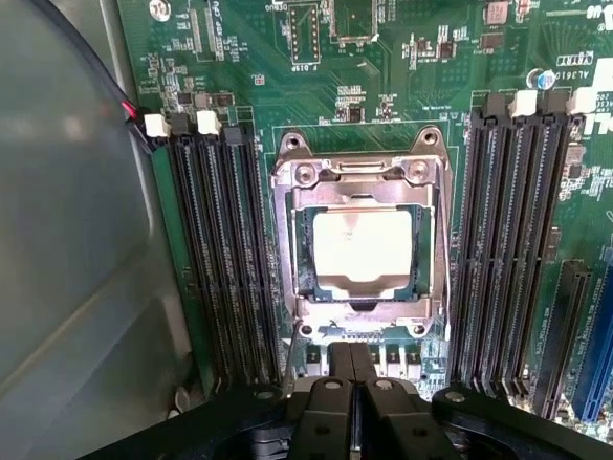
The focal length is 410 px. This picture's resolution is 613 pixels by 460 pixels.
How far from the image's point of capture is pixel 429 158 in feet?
0.544

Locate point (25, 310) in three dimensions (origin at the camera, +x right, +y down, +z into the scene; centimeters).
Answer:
(-7.7, 2.2, 11.4)

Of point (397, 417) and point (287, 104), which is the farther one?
point (287, 104)

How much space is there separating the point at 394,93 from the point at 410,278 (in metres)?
0.080

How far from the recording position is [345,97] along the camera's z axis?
0.164 metres

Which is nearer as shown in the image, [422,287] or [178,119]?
[178,119]

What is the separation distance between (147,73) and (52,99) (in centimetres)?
4.9

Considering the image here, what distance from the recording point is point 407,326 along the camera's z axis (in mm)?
202

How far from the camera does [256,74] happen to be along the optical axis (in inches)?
6.46

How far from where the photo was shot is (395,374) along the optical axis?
212 mm

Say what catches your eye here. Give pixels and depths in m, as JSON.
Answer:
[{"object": "green motherboard", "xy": [454, 45], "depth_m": 0.153}]

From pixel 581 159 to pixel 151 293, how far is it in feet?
0.624

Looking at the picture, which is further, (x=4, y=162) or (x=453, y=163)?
(x=453, y=163)

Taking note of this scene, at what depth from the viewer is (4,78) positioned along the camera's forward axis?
4.32 inches

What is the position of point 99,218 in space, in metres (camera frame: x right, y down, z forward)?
(-0.074, -0.004, 0.149)

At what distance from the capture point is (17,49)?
114mm

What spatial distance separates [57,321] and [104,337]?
2.7 cm

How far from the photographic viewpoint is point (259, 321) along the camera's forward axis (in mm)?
210
